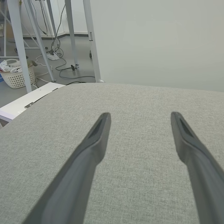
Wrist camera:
Query: i need the depth for the spot at (1, 108)
Give it in inches.
Result: The spot at (1, 108) sits about 30.0 inches away.
Query: How far does the camera sit from the basket seen at (16, 74) in inches?
Result: 49.6 inches from the camera.
Query: Distance of the spot at (130, 121) from the lens in inches?
Result: That's 11.3 inches.
Query: nearer the camera? the spot at (57, 16) or the spot at (100, 73)
Result: The spot at (100, 73) sits closer.
Query: How much distance separates the camera from the spot at (115, 130) in inches?
Result: It's 10.8 inches away.
Query: Which object has the greater depth, the spot at (27, 25) or the spot at (98, 202)?
Result: The spot at (27, 25) is the more distant one.
Query: Distance, the spot at (100, 73) to the basket seen at (16, 74) in inches?
Result: Best guess: 34.0 inches.
